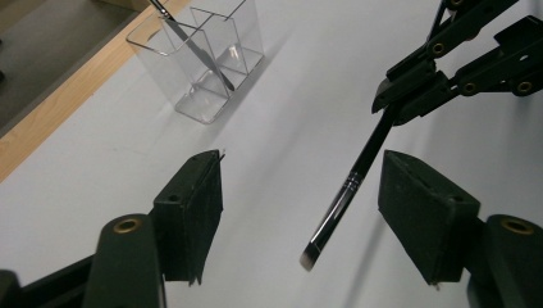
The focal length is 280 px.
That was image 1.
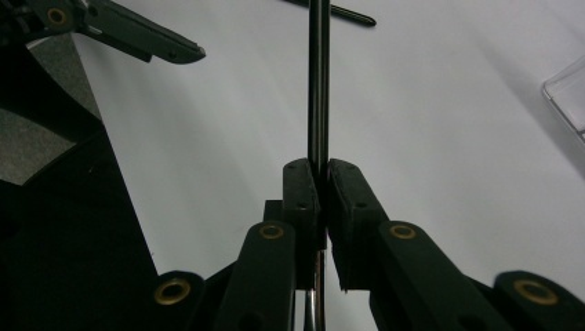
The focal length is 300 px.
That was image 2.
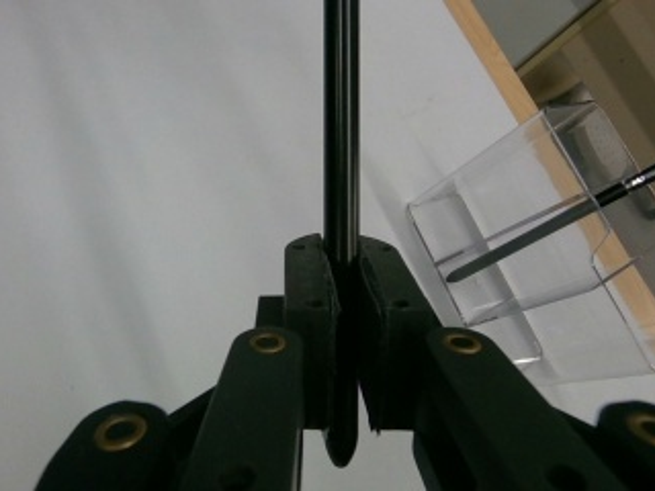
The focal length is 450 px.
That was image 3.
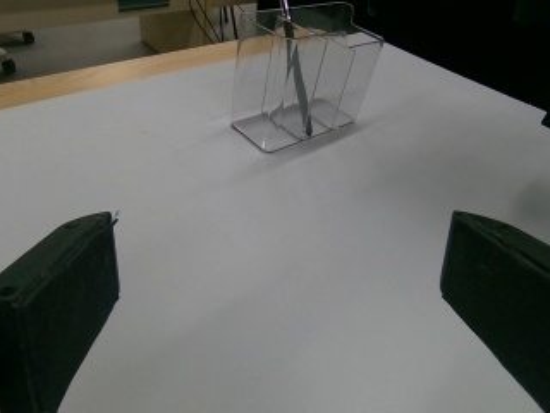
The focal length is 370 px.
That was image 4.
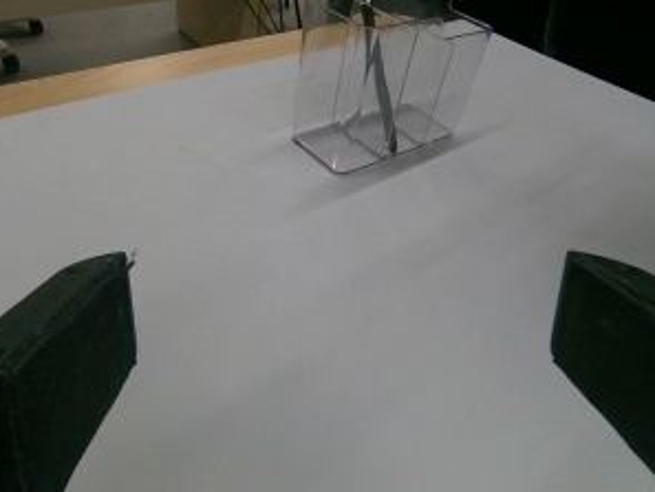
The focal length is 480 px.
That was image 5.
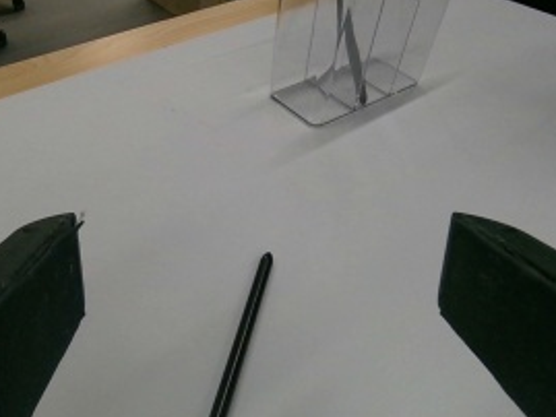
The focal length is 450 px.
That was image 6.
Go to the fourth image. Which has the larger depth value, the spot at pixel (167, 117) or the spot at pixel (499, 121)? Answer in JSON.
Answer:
{"answer": "spot at pixel (499, 121)"}
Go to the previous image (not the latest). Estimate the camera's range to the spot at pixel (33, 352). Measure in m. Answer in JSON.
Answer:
{"answer_m": 0.059}
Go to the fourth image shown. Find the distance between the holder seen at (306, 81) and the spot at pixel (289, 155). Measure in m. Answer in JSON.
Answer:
{"answer_m": 0.065}
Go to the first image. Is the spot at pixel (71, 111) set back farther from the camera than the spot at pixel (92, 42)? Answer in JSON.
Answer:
{"answer": false}
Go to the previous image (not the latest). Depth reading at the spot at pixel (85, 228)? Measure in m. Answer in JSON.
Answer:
{"answer_m": 0.262}
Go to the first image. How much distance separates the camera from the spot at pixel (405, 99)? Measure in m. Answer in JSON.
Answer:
{"answer_m": 0.164}
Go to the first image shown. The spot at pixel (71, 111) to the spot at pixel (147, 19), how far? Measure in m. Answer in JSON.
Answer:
{"answer_m": 0.219}
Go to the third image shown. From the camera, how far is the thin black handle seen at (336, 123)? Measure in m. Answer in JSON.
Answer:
{"answer_m": 0.081}
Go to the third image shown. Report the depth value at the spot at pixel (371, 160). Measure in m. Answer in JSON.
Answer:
{"answer_m": 0.292}
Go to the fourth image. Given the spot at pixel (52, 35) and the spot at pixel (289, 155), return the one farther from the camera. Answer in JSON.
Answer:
{"answer": "spot at pixel (52, 35)"}
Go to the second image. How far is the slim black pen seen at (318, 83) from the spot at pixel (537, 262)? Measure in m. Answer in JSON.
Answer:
{"answer_m": 0.211}
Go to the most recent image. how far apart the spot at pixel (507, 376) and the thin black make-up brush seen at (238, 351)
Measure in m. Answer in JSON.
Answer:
{"answer_m": 0.143}
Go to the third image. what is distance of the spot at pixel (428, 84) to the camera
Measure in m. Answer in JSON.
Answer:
{"answer_m": 0.359}
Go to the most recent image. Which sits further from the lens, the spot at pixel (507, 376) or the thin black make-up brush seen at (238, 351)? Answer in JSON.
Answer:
{"answer": "thin black make-up brush seen at (238, 351)"}
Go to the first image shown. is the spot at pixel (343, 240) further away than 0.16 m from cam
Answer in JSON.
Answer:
{"answer": true}
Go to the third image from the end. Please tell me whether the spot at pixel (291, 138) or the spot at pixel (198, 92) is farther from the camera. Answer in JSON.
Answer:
{"answer": "spot at pixel (198, 92)"}
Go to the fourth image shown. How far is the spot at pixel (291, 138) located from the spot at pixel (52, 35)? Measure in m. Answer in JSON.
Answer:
{"answer_m": 2.092}
